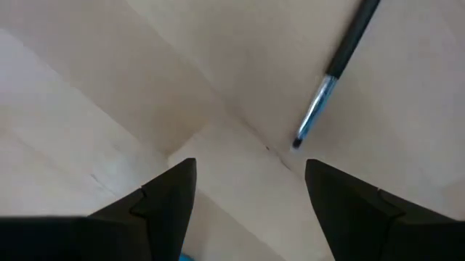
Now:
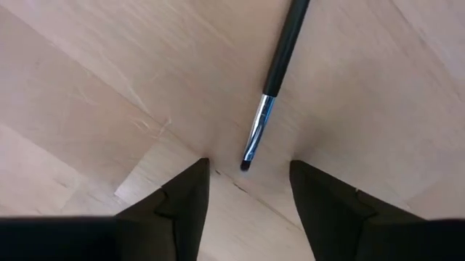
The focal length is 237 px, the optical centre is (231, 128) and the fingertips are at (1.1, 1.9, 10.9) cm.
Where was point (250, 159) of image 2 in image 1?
[302, 138]
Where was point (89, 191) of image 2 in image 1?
[143, 158]
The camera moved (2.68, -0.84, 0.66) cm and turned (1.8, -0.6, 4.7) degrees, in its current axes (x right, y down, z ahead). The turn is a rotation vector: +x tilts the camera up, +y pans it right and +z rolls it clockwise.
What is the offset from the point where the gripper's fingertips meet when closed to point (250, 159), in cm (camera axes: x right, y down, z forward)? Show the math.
Same point in image 1: (302, 138)
Lens distortion: small
With the camera's turn undone = (302, 138) rotated by (-1.8, 0.6, -4.7) degrees = (306, 140)
Shift in x = 306 − 250 = 56 px
Pixels from centre = 306 − 231 = 75 px
Depth = (focal length × move right − pixels from centre × move ahead) ÷ shift = (237 × 2.68 − 75 × 0.66) ÷ 56 = (635.16 − 49.5) ÷ 56 = 585.66 ÷ 56 = 10.5 cm
Right of the camera = (x − centre x) × depth ÷ focal length = (250 − 231) × 10.5 ÷ 237 = 0.8 cm
Down from the camera = (y − centre y) × depth ÷ focal length = (159 − 128) × 10.5 ÷ 237 = 1.4 cm
From the fingertips = (right, down, depth) − fingertips = (0.8, 1.4, 10.5) − (1.1, 1.9, 10.9) = (-0.3, -0.5, -0.4) cm
Is that point where the fingertips would close? yes
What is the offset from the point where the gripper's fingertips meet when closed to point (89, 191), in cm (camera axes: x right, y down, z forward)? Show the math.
Same point in image 1: (143, 158)
Lens distortion: small
With the camera's turn undone = (143, 158) rotated by (-1.8, 0.6, -4.7) degrees = (148, 172)
Shift in x = 148 − 89 = 59 px
Pixels from centre = 148 − 231 = -83 px
Depth = (focal length × move right − pixels from centre × move ahead) ÷ shift = (237 × 2.68 − (-83) × 0.66) ÷ 59 = (635.16 − (-54.78)) ÷ 59 = 689.94 ÷ 59 = 11.7 cm
Right of the camera = (x − centre x) × depth ÷ focal length = (89 − 231) × 11.7 ÷ 237 = -7.0 cm
Down from the camera = (y − centre y) × depth ÷ focal length = (191 − 128) × 11.7 ÷ 237 = 3.1 cm
From the fingertips = (right, down, depth) − fingertips = (-7.0, 3.1, 11.7) − (1.1, 1.9, 10.9) = (-8.1, 1.2, 0.8) cm
Is that point where the fingertips would close? no
